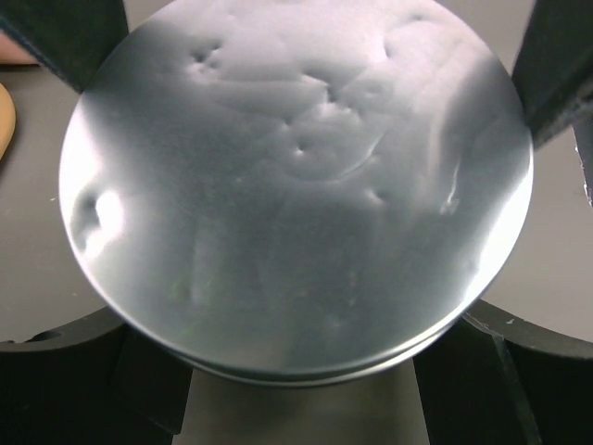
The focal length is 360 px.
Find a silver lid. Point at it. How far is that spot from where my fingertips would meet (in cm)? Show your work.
Where the fingertips would meet: at (303, 269), depth ≈ 14.9 cm
Silver lid: at (295, 178), depth ≈ 6.4 cm
Forward = object depth - fingertip depth = 6.4 - 14.9 = -8.5 cm
Right of the fingertips ≈ -0.2 cm
Down from the fingertips ≈ -2.7 cm
Straight-line distance = √(forward² + right² + down²) = √((-8.5)² + (-0.2)² + (-2.7)²) = 8.9 cm
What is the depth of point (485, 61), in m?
0.069
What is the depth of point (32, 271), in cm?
15.7
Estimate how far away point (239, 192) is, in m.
0.063
